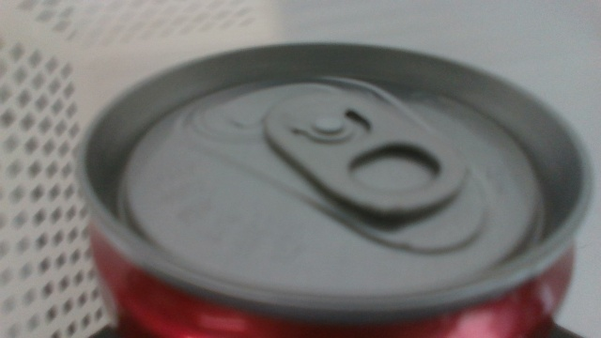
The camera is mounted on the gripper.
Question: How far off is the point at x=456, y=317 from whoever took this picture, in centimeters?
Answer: 8.5 cm

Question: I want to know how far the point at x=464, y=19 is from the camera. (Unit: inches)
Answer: 13.3 in

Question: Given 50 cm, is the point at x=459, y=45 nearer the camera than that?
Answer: yes

